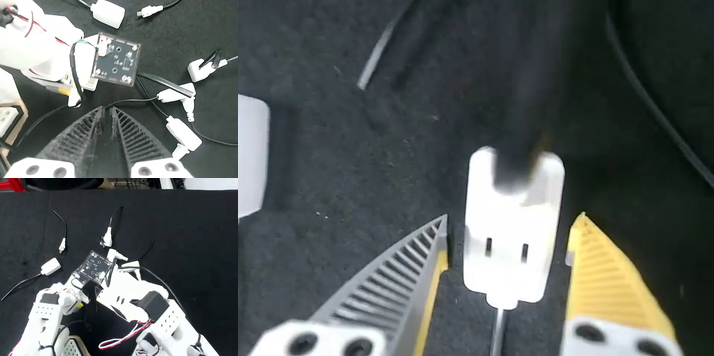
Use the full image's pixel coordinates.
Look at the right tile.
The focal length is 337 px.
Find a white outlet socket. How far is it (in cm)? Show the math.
Position in the image: (509, 246)
Endpoints: (465, 225), (555, 233)
Span in pixels = √((555 - 465)² + (233 - 225)²) = 90 px
Physical span ≈ 2.9 cm
Depth = focal length × physical span / span in pixels = 337 × 2.9 / 90 = 10.9 cm
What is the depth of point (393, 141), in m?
0.136
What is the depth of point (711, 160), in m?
0.115
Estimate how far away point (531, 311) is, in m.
0.137
